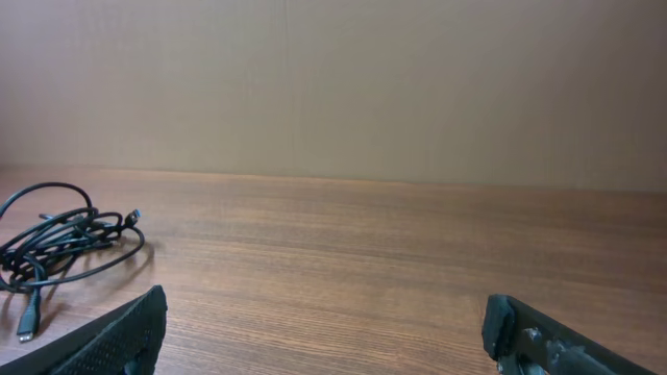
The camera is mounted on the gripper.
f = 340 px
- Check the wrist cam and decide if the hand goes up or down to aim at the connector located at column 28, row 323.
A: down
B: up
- A
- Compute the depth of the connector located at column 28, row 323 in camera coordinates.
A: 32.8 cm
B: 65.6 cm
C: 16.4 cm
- A
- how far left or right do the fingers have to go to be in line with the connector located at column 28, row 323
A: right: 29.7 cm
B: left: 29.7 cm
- B
